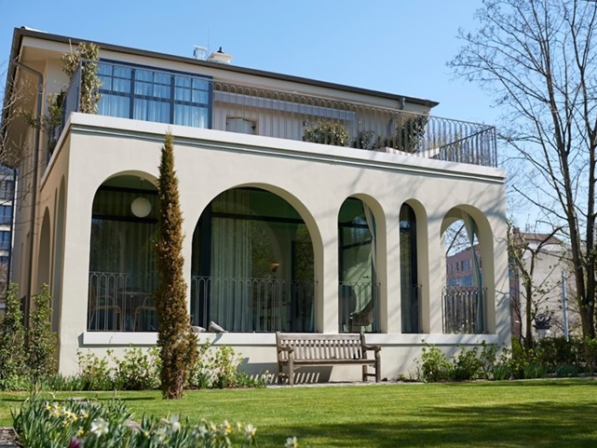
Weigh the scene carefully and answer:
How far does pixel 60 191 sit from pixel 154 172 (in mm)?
2048

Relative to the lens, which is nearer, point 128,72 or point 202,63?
point 128,72

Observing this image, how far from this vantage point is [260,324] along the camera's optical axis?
14801 millimetres

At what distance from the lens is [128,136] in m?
12.7

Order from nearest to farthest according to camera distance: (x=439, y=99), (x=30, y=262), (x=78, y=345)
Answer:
(x=78, y=345) < (x=30, y=262) < (x=439, y=99)

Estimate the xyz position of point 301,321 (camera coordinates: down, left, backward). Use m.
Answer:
(1.98, -0.06, -15.16)

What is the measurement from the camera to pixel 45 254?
1670 cm

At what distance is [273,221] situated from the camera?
16028 mm

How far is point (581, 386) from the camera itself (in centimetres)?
1273

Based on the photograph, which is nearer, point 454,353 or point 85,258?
point 85,258

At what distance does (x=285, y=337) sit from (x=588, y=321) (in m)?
8.94

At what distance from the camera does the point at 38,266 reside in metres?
16.7

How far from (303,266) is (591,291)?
7625 mm

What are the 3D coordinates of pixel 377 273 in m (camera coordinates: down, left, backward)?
(0.99, -1.59, -15.10)

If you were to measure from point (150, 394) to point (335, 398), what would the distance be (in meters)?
2.73

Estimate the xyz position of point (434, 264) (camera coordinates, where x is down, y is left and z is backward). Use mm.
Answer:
(840, -2787, -15391)

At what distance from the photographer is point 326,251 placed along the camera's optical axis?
46.6 feet

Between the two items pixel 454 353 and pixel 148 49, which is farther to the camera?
pixel 148 49

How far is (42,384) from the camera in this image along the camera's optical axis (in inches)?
433

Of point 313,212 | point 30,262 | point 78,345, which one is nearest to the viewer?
point 78,345

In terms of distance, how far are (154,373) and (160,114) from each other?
5.32 metres

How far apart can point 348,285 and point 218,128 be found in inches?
199

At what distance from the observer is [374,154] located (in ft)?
49.3
